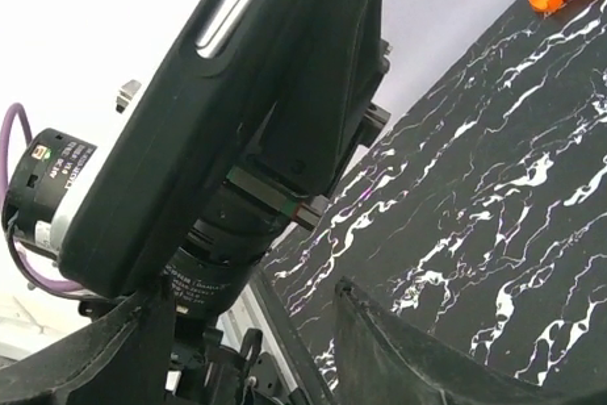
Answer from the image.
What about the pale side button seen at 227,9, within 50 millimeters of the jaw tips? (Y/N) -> N
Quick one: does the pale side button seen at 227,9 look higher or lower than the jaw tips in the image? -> higher
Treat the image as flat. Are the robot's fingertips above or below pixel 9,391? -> above
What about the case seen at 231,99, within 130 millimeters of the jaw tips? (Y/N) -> Y
